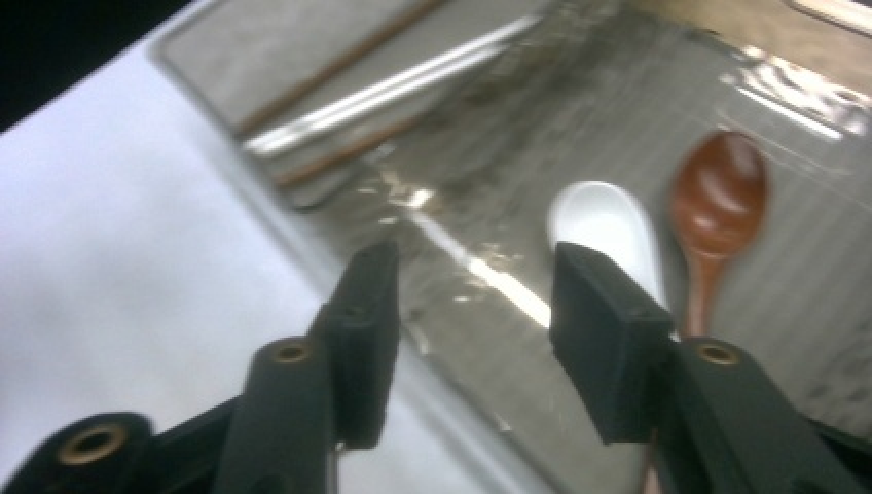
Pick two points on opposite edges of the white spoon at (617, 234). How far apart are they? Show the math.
Actual span ≈ 5.4 cm
Opposite edges: (553, 201), (661, 257)
Apparent span = √((661 - 553)² + (257 - 201)²) = 122 px
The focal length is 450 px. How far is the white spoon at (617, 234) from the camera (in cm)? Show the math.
Distance = focal length · actual span / apparent span = 450 · 5.4 / 122 = 19.9 cm
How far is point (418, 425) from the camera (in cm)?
20.6
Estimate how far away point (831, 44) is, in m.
0.230
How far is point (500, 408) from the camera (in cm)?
20.2
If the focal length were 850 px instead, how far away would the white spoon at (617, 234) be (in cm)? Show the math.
Distance = focal length · actual span / apparent span = 850 · 5.4 / 122 = 37.6 cm
